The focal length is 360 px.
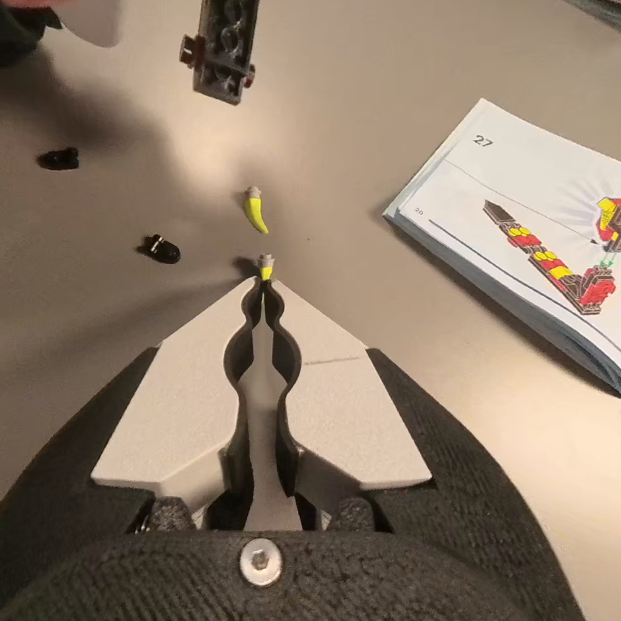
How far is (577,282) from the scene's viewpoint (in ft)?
0.57

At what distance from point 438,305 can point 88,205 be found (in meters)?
0.16

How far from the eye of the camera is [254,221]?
6.34 inches

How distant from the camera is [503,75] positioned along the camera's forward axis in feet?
0.74

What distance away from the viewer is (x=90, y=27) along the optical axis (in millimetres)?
120

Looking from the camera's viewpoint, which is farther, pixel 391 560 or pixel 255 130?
pixel 255 130

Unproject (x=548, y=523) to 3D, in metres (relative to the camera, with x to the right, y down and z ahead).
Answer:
(0.091, 0.083, 0.153)

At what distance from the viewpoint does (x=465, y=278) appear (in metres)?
0.18

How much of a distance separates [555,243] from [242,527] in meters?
0.18

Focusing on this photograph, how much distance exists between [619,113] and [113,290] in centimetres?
29.7

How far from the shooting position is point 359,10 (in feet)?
0.72

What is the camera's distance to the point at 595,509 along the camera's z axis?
159mm

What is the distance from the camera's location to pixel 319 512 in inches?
5.25

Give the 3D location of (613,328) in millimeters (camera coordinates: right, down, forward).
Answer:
(125, 7, 169)

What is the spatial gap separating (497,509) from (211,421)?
0.05 metres

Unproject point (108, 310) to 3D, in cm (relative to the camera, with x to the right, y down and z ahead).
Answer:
(-8.3, 0.0, 13.7)

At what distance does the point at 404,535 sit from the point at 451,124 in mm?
210

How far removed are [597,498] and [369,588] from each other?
0.16m

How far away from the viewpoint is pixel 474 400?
0.16 m
